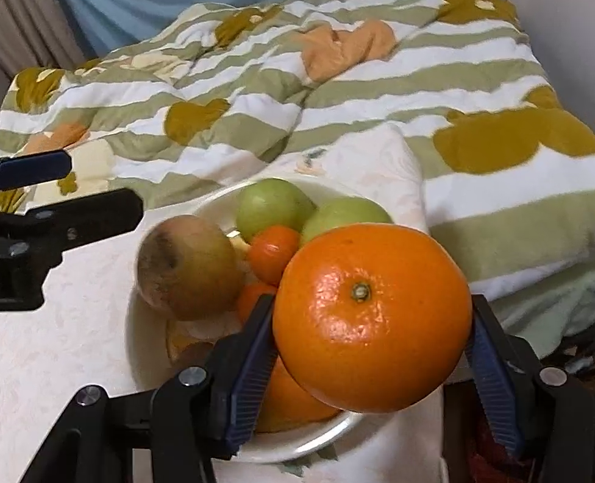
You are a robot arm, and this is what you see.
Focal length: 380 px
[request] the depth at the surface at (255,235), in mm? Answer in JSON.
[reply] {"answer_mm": 250}
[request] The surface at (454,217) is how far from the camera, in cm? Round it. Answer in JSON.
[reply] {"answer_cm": 39}
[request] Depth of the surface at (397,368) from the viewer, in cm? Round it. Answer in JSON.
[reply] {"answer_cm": 9}
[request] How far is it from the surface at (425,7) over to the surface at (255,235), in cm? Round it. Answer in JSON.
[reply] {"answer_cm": 80}
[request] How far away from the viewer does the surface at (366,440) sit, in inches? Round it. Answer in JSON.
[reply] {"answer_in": 8}
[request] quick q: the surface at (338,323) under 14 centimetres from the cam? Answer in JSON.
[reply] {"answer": true}
